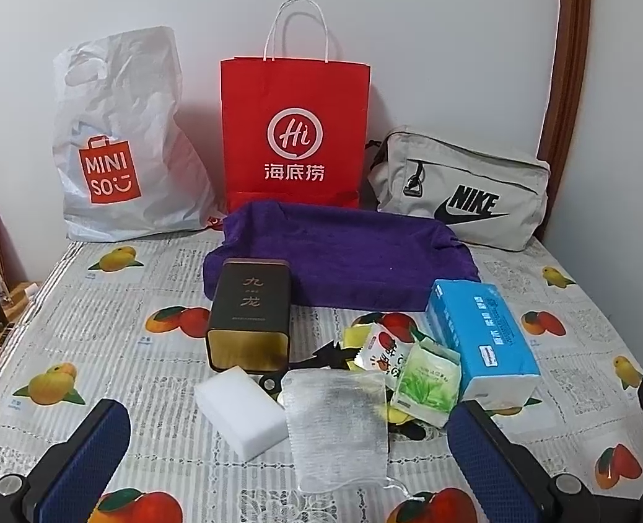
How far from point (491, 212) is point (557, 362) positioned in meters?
0.301

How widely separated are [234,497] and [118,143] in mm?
453

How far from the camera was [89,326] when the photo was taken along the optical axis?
0.397m

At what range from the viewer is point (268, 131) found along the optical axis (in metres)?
0.568

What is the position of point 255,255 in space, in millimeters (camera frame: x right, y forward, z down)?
(-96, 548, -9)

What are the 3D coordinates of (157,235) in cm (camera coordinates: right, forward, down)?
(-26.8, 58.5, -4.7)

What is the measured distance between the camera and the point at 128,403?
0.319 metres

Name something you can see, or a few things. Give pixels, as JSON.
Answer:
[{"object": "mesh pouch", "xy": [334, 431]}]

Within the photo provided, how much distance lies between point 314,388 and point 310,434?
0.128 feet

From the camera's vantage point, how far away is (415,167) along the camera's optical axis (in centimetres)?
64.0

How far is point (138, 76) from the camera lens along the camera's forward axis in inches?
16.55

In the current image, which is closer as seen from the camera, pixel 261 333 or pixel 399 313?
pixel 261 333

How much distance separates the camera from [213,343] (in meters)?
0.350

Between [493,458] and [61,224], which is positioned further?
[61,224]

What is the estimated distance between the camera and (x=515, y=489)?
6.7 cm

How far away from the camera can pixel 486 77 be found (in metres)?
0.688

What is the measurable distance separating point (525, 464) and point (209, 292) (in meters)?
0.435

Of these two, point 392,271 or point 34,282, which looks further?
point 34,282
